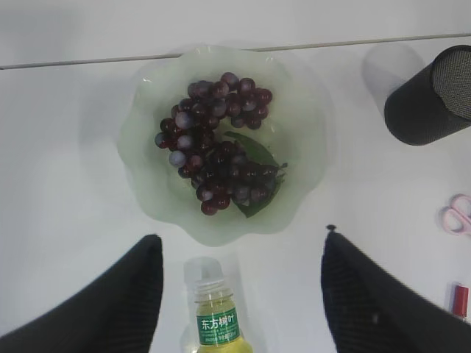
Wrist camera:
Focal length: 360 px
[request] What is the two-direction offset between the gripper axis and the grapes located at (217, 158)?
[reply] 23 millimetres to the left and 57 millimetres down
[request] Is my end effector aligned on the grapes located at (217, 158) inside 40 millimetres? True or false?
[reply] false
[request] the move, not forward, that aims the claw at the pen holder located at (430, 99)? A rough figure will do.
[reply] 192 millimetres to the right and 2 millimetres up
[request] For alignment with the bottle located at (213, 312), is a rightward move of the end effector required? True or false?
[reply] false
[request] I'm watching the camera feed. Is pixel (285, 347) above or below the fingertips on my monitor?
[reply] below
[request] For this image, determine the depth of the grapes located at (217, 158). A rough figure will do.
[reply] about 378 millimetres
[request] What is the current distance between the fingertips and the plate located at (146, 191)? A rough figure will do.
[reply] about 272 millimetres
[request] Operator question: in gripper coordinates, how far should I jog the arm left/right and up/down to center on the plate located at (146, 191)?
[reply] 96 millimetres to the left and 88 millimetres down
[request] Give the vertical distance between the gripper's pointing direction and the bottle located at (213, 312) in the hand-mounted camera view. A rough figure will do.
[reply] 188 millimetres down
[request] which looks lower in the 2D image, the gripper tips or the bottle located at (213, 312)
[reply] the bottle located at (213, 312)
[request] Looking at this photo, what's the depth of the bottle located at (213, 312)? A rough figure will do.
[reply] about 354 millimetres
